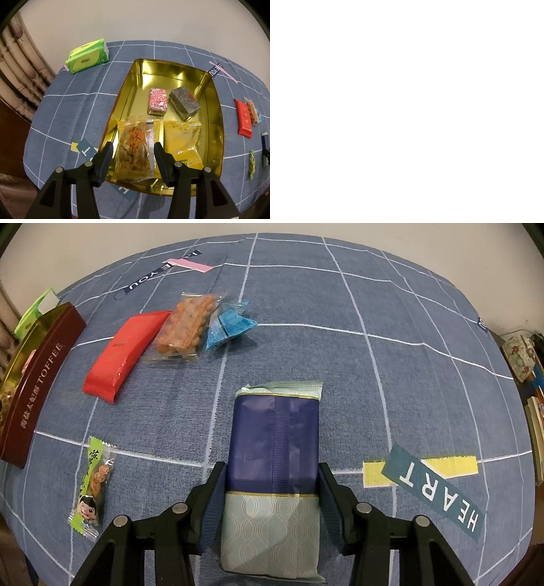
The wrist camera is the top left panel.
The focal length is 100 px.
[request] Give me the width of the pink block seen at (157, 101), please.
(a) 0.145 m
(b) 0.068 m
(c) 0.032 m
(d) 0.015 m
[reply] (c) 0.032 m
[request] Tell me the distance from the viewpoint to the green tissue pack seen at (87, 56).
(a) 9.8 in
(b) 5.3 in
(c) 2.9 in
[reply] (a) 9.8 in
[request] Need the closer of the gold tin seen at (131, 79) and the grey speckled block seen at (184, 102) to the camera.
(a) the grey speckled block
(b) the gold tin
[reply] (a) the grey speckled block
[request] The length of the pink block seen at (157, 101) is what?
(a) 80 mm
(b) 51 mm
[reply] (b) 51 mm
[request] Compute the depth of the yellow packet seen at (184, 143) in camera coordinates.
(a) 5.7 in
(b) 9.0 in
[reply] (a) 5.7 in
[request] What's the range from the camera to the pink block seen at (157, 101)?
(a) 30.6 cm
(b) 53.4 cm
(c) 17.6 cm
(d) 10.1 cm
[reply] (c) 17.6 cm
